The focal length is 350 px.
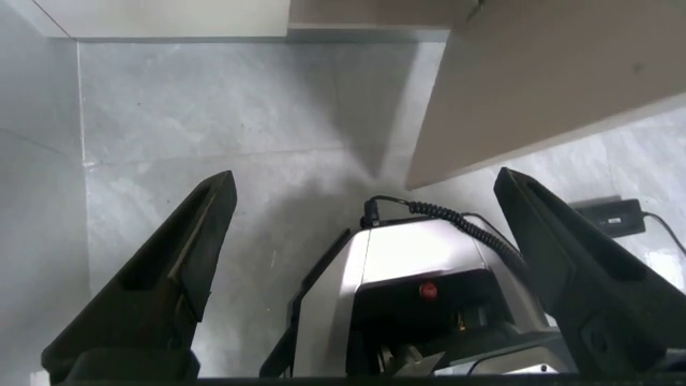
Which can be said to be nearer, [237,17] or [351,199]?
[237,17]

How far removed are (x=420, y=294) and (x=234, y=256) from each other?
40.5 centimetres

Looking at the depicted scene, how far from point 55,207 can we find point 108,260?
5.83 inches

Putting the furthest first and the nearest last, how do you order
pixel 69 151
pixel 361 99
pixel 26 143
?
pixel 361 99 → pixel 69 151 → pixel 26 143

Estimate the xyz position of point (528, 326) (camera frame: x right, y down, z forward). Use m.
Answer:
(0.326, 0.224, 0.603)

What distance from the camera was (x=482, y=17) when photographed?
675 millimetres

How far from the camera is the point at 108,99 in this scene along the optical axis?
73.5 centimetres

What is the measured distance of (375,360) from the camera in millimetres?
595

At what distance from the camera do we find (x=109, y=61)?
29.20 inches

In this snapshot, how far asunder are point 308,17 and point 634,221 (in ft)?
3.22

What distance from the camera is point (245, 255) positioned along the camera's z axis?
0.77 meters

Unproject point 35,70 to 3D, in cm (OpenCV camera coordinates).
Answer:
(-51.4, -21.4, 58.8)

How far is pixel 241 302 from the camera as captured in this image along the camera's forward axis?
2.501 ft

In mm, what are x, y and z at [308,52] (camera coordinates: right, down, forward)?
(-80, -354, 854)

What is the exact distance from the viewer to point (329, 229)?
0.82m

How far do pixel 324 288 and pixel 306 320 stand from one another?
0.198ft

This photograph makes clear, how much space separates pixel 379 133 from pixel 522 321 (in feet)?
1.66

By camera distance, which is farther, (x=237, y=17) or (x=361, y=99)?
(x=361, y=99)

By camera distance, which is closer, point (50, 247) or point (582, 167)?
point (50, 247)

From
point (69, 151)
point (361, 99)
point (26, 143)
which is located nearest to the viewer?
point (26, 143)

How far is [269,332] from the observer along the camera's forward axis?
2.515ft

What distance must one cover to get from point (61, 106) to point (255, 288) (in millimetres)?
518

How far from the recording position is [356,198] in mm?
839
